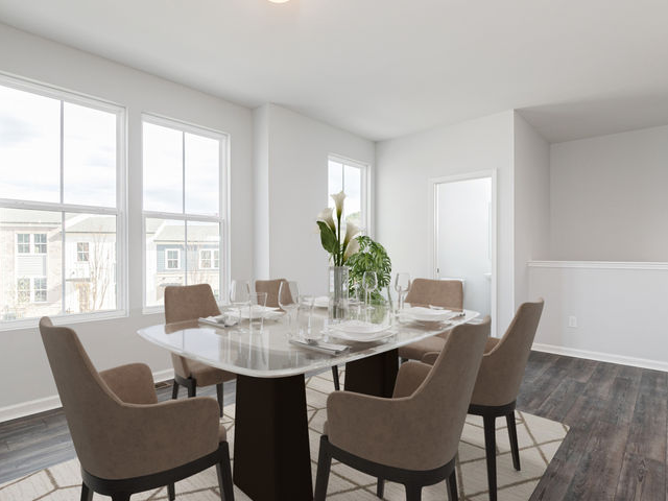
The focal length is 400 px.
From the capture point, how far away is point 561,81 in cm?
375

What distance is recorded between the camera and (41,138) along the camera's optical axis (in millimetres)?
3022

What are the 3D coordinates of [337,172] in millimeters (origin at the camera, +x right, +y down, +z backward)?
(50, -1049, -5344)

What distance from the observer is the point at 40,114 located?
302cm

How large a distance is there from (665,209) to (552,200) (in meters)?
1.29

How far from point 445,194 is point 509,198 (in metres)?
1.31

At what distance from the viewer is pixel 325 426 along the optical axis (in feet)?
4.89

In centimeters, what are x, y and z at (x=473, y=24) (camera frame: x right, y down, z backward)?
(98, -159, -279)

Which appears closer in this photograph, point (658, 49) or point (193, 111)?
point (658, 49)

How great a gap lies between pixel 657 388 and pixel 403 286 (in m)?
2.72

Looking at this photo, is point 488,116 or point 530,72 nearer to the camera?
point 530,72

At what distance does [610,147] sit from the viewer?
540cm

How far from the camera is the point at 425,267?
532 cm

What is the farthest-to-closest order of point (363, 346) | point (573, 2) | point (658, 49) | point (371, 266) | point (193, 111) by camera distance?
point (371, 266)
point (193, 111)
point (658, 49)
point (573, 2)
point (363, 346)

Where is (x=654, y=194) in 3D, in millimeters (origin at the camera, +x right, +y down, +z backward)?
(4156, -723, -5136)

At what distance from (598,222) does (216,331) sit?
5594 mm

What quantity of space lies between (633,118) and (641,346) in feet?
8.76

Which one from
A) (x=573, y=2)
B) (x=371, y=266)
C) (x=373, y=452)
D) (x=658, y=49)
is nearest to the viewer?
(x=373, y=452)

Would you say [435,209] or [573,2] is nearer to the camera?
[573,2]

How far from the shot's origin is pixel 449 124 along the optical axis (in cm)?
505

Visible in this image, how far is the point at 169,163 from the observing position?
3809 millimetres

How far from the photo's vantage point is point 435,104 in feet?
14.3

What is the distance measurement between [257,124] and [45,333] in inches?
141
